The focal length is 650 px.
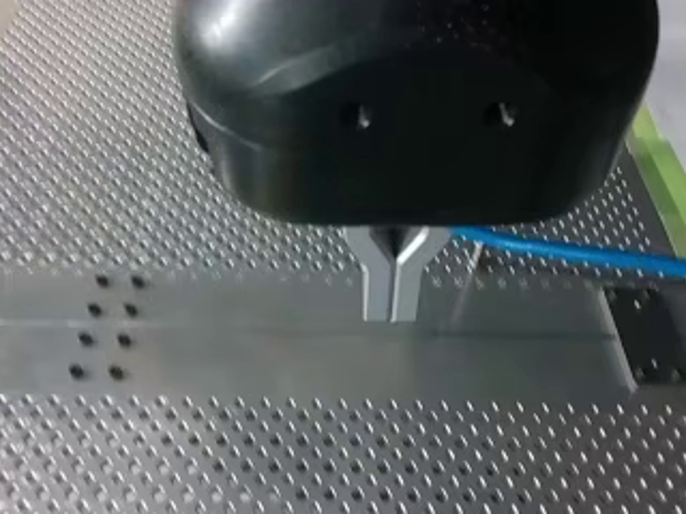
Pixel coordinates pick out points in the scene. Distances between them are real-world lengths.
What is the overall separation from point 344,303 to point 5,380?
276 millimetres

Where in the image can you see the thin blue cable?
(607,258)

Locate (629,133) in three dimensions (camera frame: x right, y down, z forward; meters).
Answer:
(0.323, -0.139, 0.743)

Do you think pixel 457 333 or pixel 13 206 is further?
pixel 13 206

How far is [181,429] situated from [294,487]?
98 mm

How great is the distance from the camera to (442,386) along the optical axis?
52.1 cm

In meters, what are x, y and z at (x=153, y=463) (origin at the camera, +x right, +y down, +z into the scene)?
(-0.137, 0.149, 0.466)

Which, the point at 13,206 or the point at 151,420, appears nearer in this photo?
the point at 151,420

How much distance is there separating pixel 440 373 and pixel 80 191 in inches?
15.29

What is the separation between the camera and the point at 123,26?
2.723 feet

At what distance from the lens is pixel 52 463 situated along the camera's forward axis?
1.530 ft

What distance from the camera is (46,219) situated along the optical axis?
0.62m

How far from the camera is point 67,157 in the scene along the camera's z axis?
671 mm

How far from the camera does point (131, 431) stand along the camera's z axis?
1.582 ft

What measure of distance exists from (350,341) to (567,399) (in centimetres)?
18.0

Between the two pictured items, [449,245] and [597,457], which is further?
[449,245]

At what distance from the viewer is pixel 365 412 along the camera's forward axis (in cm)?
50.2

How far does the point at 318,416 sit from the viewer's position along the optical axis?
498mm
